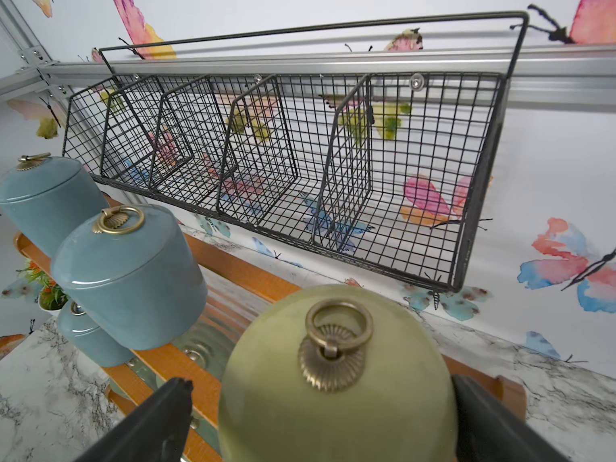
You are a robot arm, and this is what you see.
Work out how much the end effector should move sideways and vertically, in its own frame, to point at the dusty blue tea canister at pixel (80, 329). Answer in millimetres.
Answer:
left: 255 millimetres, then down: 126 millimetres
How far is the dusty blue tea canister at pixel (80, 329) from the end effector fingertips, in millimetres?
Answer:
325 millimetres
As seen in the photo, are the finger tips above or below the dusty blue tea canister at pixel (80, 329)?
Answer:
below
